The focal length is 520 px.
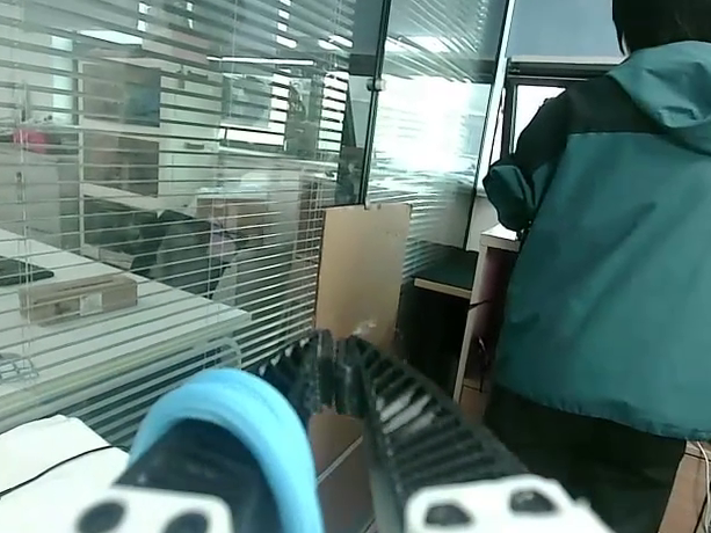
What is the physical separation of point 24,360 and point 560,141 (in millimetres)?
817

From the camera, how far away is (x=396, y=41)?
3.846ft

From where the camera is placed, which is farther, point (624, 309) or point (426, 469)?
point (624, 309)

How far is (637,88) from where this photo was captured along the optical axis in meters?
0.742

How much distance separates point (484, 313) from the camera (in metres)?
1.121

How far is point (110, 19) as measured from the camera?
2.112 ft

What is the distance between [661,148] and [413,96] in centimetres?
68.9

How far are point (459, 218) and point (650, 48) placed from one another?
1023 millimetres

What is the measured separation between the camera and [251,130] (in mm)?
887

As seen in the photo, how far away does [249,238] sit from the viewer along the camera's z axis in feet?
3.107

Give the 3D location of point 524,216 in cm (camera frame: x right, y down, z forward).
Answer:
(28.4, -8.5, 87.3)

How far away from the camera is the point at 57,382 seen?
28.20 inches

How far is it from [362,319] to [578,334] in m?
0.619

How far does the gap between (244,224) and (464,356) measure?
1.888ft

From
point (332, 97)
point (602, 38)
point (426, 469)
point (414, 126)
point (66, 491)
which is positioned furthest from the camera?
point (602, 38)

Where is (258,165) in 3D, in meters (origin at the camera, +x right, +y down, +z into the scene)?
(-0.171, -0.178, 0.920)

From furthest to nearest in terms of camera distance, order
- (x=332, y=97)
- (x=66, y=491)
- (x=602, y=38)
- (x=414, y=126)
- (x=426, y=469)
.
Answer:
(x=602, y=38), (x=414, y=126), (x=332, y=97), (x=66, y=491), (x=426, y=469)

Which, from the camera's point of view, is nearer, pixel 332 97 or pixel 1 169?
pixel 1 169

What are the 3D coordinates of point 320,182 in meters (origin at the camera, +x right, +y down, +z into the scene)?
(-0.072, -0.173, 1.075)

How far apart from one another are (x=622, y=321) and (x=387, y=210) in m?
0.673

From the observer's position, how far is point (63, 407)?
72.9 cm

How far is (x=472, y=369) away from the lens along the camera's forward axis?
1.171 metres

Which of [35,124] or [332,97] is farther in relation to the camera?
[332,97]
